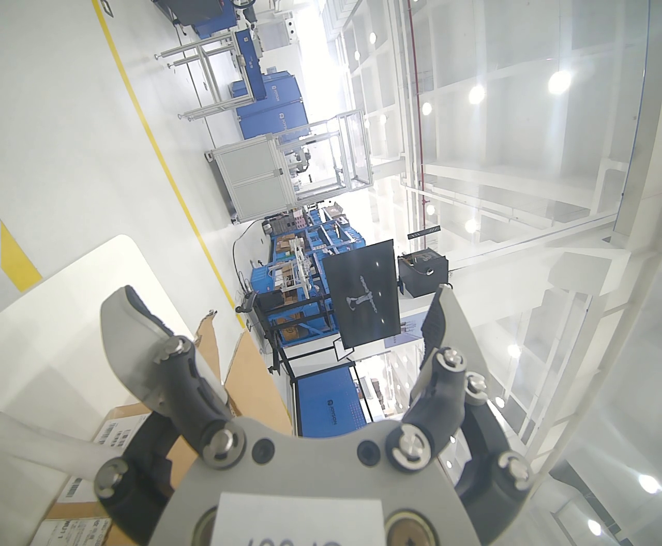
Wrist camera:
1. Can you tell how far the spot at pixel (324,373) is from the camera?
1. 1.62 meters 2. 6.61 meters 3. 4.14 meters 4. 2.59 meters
3. 4.14 meters
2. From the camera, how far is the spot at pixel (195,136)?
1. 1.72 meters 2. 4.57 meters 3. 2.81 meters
3. 2.81 meters
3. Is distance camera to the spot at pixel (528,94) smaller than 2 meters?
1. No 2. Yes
1. No
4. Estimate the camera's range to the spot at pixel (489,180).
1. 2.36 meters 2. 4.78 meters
2. 4.78 meters
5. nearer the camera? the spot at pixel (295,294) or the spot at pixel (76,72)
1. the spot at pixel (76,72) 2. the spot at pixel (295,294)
1. the spot at pixel (76,72)
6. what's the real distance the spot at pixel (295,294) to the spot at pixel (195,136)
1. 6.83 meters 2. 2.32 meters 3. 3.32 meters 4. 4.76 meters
2. 2.32 meters
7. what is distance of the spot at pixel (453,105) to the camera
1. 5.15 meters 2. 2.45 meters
1. 5.15 meters
